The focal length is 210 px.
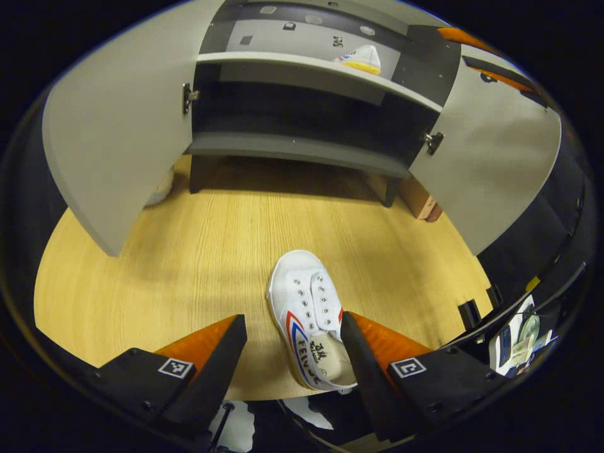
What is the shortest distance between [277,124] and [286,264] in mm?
403

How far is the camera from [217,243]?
31.3cm

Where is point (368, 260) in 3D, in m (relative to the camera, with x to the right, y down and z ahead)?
(0.123, 0.070, 0.353)

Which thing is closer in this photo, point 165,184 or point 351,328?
point 351,328

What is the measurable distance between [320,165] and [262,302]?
475 mm

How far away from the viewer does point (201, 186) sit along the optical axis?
40.3cm

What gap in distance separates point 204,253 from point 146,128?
0.750ft

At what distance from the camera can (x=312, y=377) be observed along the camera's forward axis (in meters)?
0.16

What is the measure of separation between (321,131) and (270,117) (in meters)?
0.16

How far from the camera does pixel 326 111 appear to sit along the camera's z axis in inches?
21.76

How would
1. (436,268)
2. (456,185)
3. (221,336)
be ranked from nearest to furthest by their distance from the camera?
(221,336) < (456,185) < (436,268)

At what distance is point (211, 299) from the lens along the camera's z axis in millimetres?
243

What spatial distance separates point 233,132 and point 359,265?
1.307 feet

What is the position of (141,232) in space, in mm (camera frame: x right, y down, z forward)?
(-293, 11, 283)

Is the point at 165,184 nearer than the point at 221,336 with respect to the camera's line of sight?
No

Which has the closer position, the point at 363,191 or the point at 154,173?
the point at 154,173

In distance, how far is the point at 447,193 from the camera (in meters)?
0.30

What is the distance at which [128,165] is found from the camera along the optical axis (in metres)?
0.14

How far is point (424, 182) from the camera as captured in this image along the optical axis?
0.36 m

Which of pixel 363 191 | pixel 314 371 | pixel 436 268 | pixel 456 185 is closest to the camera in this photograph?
pixel 314 371

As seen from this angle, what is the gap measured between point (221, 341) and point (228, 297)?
0.16 meters

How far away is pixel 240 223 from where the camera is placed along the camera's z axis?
357 millimetres

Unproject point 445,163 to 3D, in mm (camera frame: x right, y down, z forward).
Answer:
(281, -139, 302)
